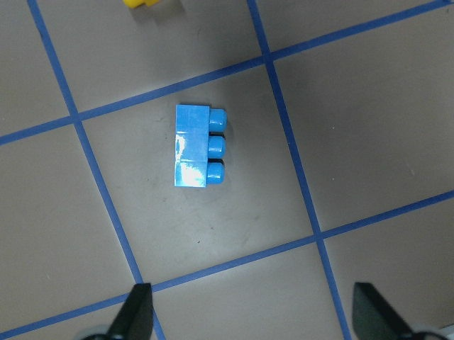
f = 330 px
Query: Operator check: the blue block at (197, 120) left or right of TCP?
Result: Left.
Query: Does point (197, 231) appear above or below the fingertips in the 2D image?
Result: Above.
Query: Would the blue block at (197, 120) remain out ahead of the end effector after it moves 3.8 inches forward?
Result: Yes.
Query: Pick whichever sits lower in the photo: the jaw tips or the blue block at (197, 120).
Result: The jaw tips.
